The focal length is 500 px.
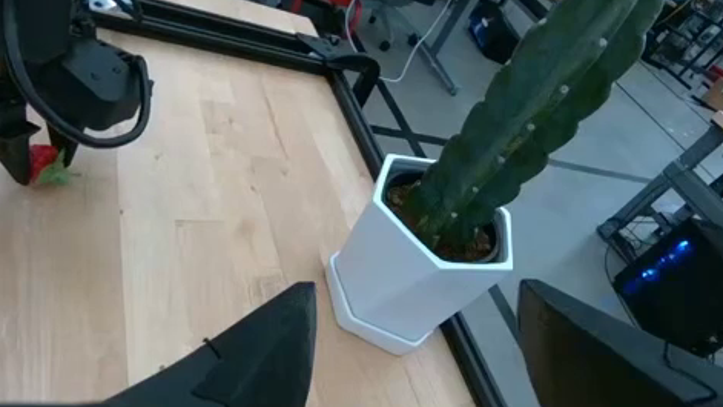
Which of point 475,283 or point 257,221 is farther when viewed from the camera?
point 257,221

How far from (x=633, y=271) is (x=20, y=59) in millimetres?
2624

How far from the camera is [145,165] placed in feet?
1.63

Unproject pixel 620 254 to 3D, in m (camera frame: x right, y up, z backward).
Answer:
(1.417, -0.278, -2.677)

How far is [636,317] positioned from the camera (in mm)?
2314

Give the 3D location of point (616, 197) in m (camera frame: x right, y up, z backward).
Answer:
(1.686, 0.039, -3.254)

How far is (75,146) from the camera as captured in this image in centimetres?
44.8

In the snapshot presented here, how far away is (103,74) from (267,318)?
34.3cm

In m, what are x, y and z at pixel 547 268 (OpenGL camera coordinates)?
(0.875, -0.305, -2.319)

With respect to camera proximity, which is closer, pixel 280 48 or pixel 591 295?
pixel 280 48

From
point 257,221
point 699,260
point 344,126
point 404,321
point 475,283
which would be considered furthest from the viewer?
point 699,260

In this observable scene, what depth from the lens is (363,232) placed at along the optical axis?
42.0 centimetres

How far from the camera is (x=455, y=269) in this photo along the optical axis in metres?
0.37

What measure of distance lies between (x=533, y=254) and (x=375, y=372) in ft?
6.77

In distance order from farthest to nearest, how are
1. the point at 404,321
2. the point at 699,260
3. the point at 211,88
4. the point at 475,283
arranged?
1. the point at 699,260
2. the point at 211,88
3. the point at 404,321
4. the point at 475,283

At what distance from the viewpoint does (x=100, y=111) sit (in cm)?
35.4

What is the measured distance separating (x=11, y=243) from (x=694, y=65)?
586.3 cm

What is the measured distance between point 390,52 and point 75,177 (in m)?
3.06

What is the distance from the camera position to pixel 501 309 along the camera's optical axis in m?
1.97

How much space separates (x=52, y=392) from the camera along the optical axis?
0.32 metres

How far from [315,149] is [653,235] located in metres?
2.64

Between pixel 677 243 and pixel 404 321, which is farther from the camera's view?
pixel 677 243

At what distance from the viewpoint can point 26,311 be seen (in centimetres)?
35.1
